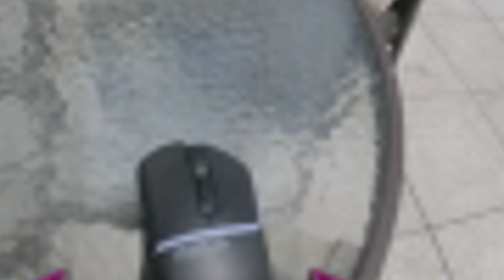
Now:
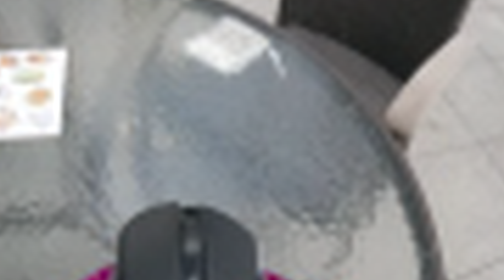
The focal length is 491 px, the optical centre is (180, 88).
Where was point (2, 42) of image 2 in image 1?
out of view
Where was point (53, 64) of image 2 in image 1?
out of view
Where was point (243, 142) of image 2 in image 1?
out of view
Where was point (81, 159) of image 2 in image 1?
out of view
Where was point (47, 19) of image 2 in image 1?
out of view
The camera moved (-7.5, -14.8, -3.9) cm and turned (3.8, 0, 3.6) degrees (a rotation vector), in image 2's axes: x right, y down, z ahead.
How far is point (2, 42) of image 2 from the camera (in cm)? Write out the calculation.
In image 1: out of view, so can't triangulate
Depth by eye ≈ 63.0 cm
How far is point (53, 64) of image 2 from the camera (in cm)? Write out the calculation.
In image 1: out of view, so can't triangulate
Depth by eye ≈ 59.3 cm
